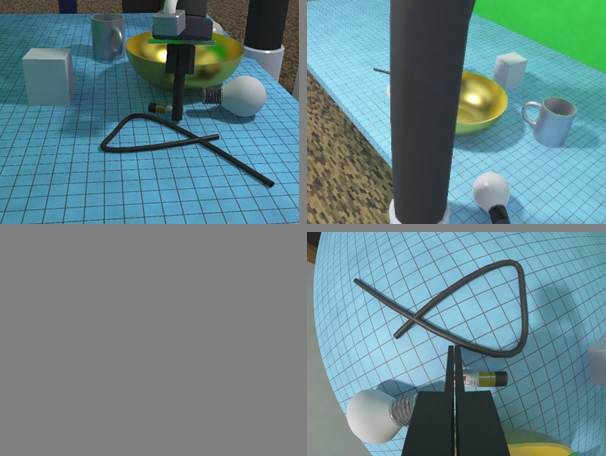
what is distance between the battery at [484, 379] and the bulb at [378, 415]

Looks like 0.10 m.

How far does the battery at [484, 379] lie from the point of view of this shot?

That's 0.11 m.

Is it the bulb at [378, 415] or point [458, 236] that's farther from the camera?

Point [458, 236] is further away.

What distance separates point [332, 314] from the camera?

It's about 0.14 m away.

